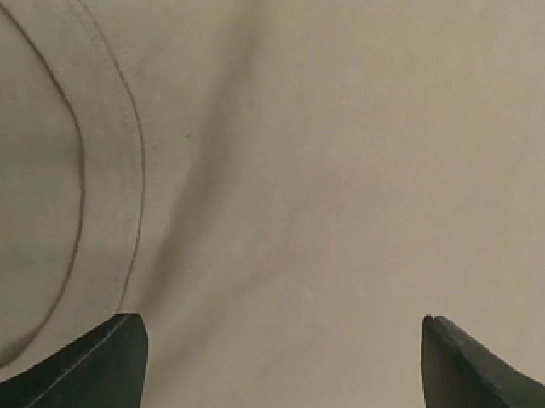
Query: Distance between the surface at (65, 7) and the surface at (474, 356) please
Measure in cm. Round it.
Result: 14 cm
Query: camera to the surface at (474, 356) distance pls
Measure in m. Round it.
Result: 0.11 m
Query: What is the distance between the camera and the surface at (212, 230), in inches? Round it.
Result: 9 in
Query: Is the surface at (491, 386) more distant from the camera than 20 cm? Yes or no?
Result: no
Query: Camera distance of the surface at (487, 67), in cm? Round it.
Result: 26 cm
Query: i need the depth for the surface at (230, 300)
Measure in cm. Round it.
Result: 23 cm
